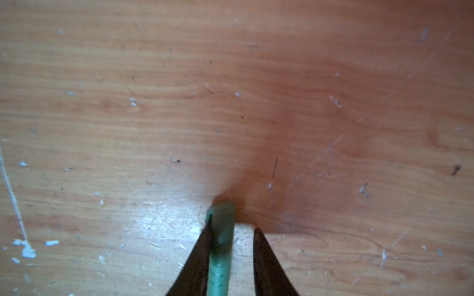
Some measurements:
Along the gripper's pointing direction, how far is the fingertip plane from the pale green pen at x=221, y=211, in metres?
0.007

